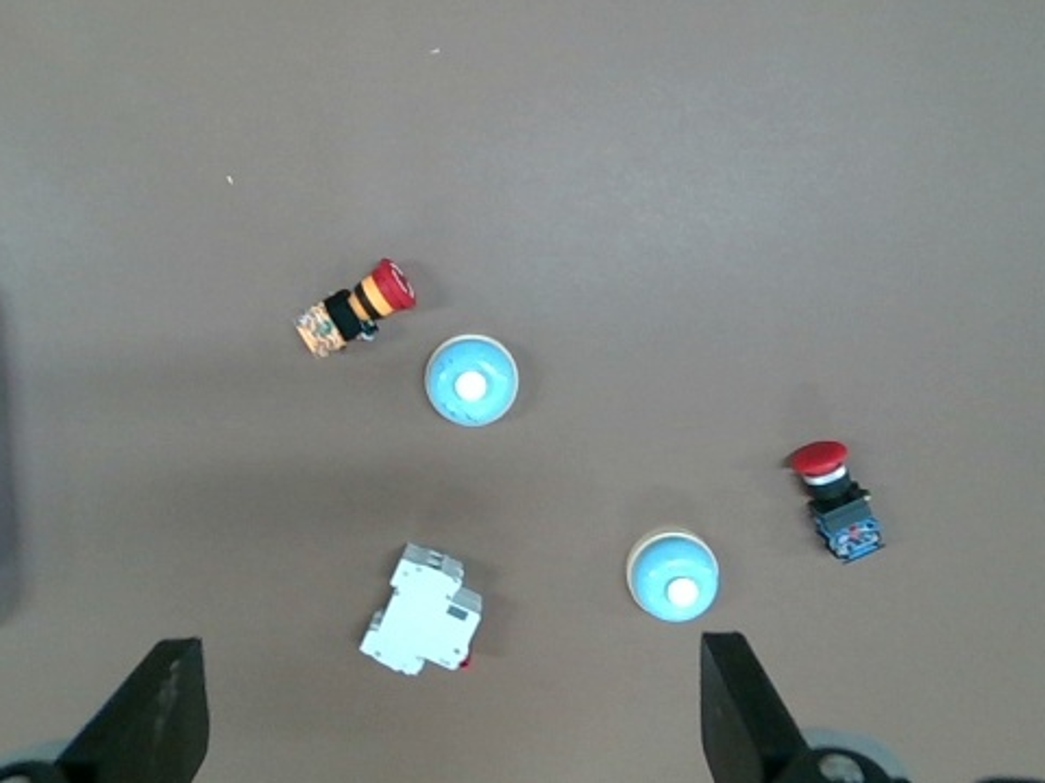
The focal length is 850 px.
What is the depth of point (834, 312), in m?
0.58
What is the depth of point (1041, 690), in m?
0.61
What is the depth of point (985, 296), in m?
0.58
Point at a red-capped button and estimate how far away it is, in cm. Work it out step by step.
Position in the image: (824, 455)
Edges: (791, 458), (845, 458)
Size in pixels = 845 - 791 = 54 px
Real size: about 3.6 cm
Depth = focal length * real size / size in pixels = 850 * 3.6 / 54 = 56.7 cm
